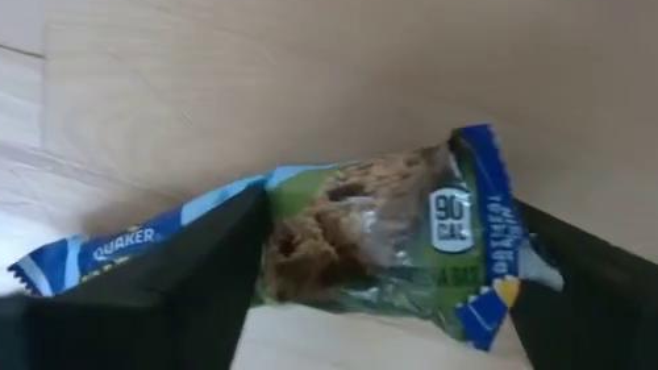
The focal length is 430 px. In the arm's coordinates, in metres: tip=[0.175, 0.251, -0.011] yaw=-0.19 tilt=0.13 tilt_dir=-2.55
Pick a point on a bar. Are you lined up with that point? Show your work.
Bar: at (366, 241)
Where the gripper would land: (379, 206)
Gap right in the image ≈ -0.003 m
Gap up in the image ≈ 0.012 m (measured in the arm's xy plane; from this camera angle, the point appears below the landing spot)
Image right, in the arm's axes = (cos(yaw), sin(yaw)) = (cos(-0.19), sin(-0.19)) = (0.982, -0.189)
Image up, in the arm's axes = (-sin(yaw), cos(yaw)) = (0.189, 0.982)
Move = gap right × image right + gap up × image up = -0.003 × (0.982, -0.189) + 0.012 × (0.189, 0.982) = (-0.001, 0.012) m
Target = tip + move = (0.175, 0.251) + (-0.001, 0.012) = (0.174, 0.263) m
Length of the move = √((-0.001)² + 0.012²) = 0.012 m
Lined up (within 0.02 m)? 0.012 < 0.02, so yes
